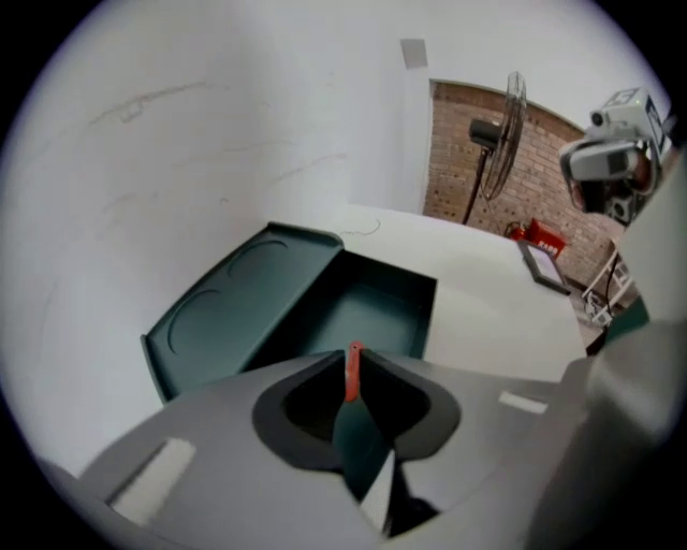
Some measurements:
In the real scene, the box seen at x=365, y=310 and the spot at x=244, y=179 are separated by 23.9 cm, point to point.
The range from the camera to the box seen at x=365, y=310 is 20.0 cm.
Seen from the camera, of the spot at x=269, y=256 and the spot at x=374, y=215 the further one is the spot at x=374, y=215.
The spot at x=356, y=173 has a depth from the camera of 46.2 cm.
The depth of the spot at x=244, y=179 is 18.1 cm.
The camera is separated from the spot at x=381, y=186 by 70.2 cm.
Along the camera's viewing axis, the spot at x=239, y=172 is 17.1 cm out.
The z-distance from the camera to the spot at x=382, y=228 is 35.2 cm.
